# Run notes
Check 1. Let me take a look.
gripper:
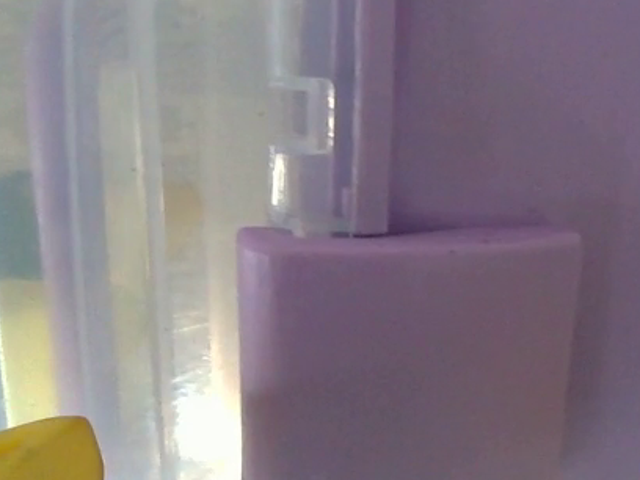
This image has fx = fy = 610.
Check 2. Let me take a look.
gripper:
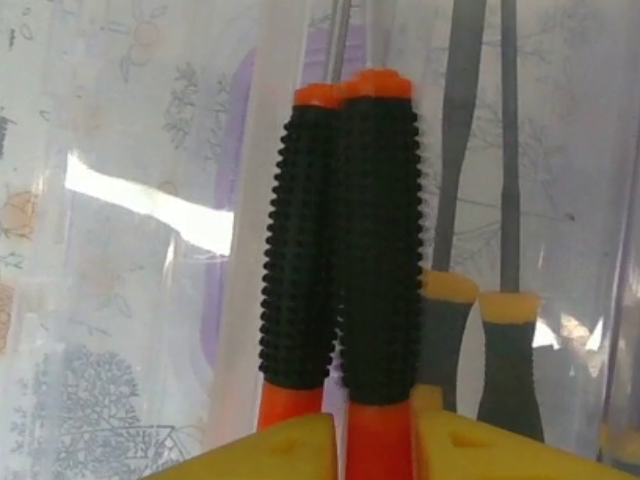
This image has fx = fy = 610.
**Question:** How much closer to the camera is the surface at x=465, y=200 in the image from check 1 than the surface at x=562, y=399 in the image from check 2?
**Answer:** 12.2 centimetres

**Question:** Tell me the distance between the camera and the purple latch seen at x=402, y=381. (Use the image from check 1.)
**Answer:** About 7.9 centimetres

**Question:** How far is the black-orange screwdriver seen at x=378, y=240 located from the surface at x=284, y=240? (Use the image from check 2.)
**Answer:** About 1.4 centimetres

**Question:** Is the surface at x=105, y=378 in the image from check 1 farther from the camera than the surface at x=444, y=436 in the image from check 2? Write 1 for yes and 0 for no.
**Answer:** 1

